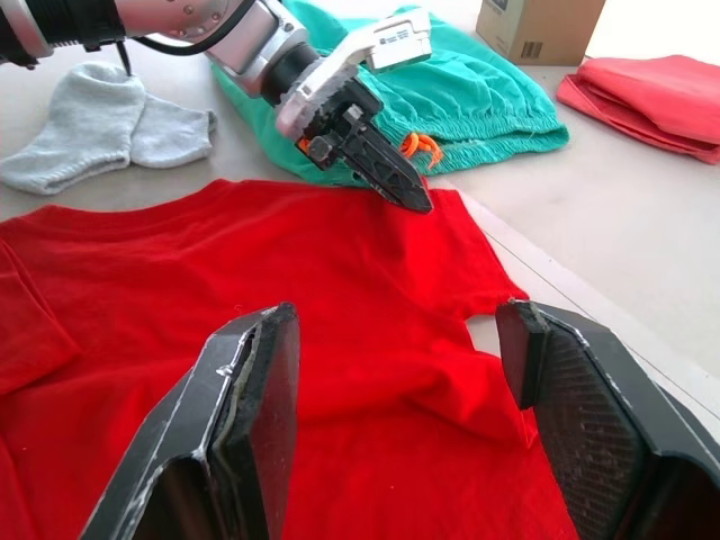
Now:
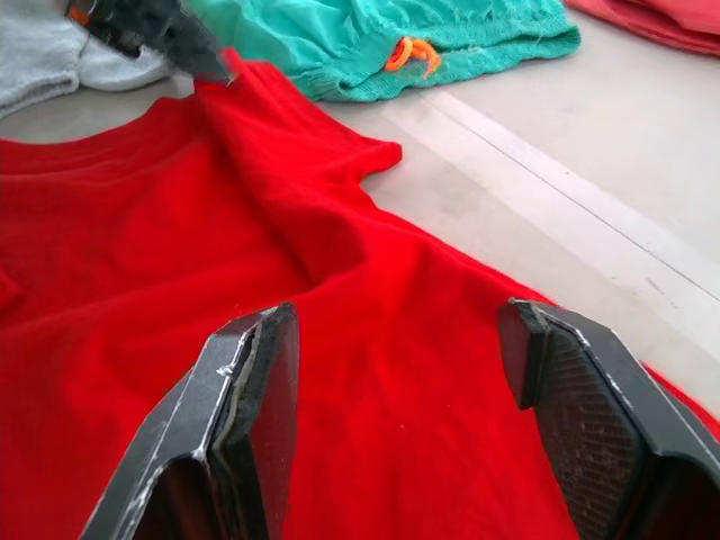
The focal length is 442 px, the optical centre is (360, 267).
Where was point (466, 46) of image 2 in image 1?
[467, 139]
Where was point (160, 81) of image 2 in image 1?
[198, 161]
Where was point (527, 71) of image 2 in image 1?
[520, 163]
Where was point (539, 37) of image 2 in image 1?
[532, 133]
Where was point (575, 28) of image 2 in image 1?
[564, 127]
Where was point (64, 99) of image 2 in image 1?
[117, 174]
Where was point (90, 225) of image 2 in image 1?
[136, 292]
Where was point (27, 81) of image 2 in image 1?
[87, 159]
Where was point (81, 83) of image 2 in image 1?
[132, 161]
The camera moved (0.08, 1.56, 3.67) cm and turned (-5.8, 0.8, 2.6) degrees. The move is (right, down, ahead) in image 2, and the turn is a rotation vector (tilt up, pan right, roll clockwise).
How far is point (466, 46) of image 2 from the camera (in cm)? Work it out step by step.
Same point in image 1: (467, 139)
Lens distortion: small
With the camera's turn undone = (467, 139) rotated by (5.8, -0.8, -2.6) degrees = (457, 85)
Parallax in y = 85 − 46 = 39 px
Pixels from centre = 85 − 267 = -182 px
Depth = (focal length × move down − pixels from centre × move ahead) ÷ parallax = (442 × 1.56 − (-182) × 3.67) ÷ 39 = (689.52 − (-667.94)) ÷ 39 = 1357.46 ÷ 39 = 34.8 cm
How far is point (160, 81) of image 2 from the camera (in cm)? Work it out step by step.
Same point in image 1: (198, 161)
Lens distortion: small
With the camera's turn undone = (198, 161) rotated by (5.8, -0.8, -2.6) degrees = (180, 120)
Parallax in y = 120 − 81 = 39 px
Pixels from centre = 120 − 267 = -147 px
Depth = (focal length × move down − pixels from centre × move ahead) ÷ parallax = (442 × 1.56 − (-147) × 3.67) ÷ 39 = (689.52 − (-539.49)) ÷ 39 = 1229.01 ÷ 39 = 31.5 cm
